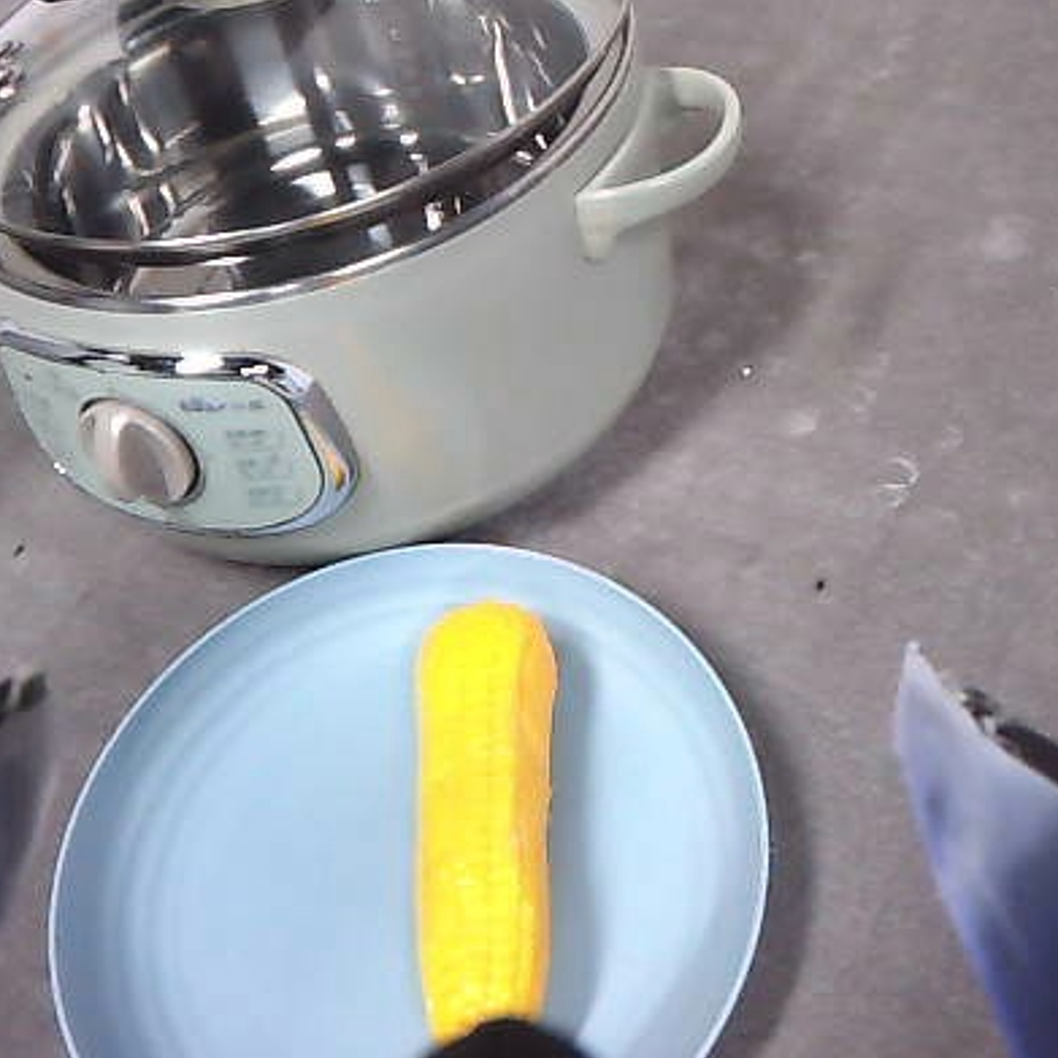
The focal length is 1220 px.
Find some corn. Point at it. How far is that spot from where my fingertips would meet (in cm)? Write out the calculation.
Where the fingertips would meet: pixel (486, 705), depth ≈ 13.4 cm
Corn: pixel (485, 664), depth ≈ 35.3 cm
Ahead = object depth − fingertip depth = 35.3 − 13.4 = 21.9 cm
Right of the fingertips ≈ 0.0 cm
Down from the fingertips ≈ 3.1 cm
Total distance = √(ahead² + right² + down²) = √(21.9² + 0.0² + 3.1²) = 22.1 cm
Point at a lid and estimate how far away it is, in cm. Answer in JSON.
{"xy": [131, 128], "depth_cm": 46.8}
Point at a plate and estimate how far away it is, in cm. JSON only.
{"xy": [234, 934], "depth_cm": 34.3}
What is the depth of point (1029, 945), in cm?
10.8
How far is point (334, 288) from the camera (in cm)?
33.4
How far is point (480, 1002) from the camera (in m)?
0.30
